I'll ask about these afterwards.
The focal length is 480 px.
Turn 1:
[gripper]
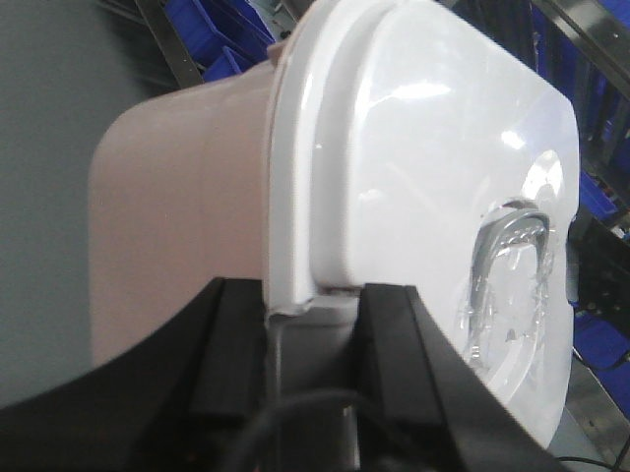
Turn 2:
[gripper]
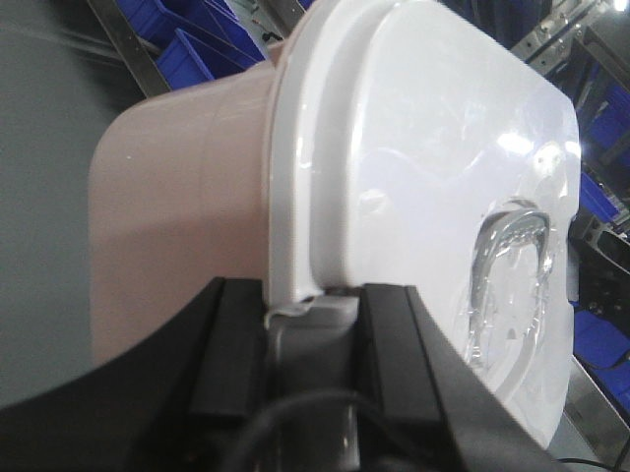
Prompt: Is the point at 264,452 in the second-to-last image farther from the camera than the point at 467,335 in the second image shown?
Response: no

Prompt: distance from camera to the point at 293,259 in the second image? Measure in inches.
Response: 4.3 inches

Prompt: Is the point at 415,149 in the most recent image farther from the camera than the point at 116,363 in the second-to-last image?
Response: yes

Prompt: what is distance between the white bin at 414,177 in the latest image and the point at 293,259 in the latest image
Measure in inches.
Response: 1.7 inches

